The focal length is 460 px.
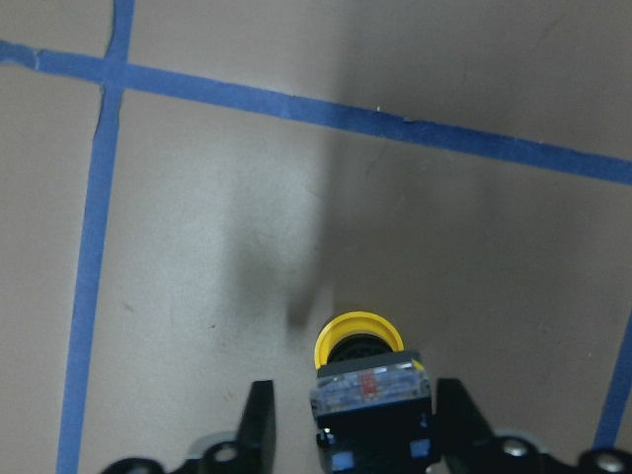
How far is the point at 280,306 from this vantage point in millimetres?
202

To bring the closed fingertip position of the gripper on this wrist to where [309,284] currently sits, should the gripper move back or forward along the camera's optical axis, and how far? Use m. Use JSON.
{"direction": "forward", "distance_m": 0.040}

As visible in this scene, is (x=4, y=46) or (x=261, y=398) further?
(x=4, y=46)

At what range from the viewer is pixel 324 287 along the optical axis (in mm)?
201

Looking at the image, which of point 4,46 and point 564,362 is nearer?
point 4,46

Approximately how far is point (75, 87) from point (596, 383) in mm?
261

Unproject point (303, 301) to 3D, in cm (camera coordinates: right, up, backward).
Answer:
(-0.7, -2.8, -20.1)

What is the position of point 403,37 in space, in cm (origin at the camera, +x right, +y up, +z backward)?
(3.4, 8.2, -18.6)

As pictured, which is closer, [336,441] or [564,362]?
[336,441]

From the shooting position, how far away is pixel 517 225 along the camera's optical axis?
198 mm

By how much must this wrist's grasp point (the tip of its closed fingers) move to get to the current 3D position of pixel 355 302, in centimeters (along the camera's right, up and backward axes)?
(0.4, 2.9, -4.2)

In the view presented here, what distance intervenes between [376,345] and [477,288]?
2.05 inches

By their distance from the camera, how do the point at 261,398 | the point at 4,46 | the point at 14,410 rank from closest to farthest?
the point at 261,398 → the point at 4,46 → the point at 14,410

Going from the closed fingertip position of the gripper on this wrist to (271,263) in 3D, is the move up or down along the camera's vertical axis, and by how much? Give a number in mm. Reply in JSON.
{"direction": "up", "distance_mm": 47}

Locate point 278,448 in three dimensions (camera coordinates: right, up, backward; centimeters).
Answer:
(-1.8, -9.7, -21.1)

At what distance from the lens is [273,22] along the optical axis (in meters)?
0.185

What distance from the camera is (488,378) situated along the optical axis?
207 millimetres

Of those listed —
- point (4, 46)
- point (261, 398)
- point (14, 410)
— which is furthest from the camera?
point (14, 410)

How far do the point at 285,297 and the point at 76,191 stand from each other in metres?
0.099

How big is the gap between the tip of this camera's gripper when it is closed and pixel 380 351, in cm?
3.4

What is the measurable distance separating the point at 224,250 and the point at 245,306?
1.04 inches

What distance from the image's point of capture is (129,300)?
20.0 cm

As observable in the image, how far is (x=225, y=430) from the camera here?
0.687 ft

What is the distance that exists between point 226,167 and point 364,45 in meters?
0.075

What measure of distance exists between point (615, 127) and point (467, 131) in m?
0.063

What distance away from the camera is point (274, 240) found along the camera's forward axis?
0.197m

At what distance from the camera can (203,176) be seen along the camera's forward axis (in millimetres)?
193
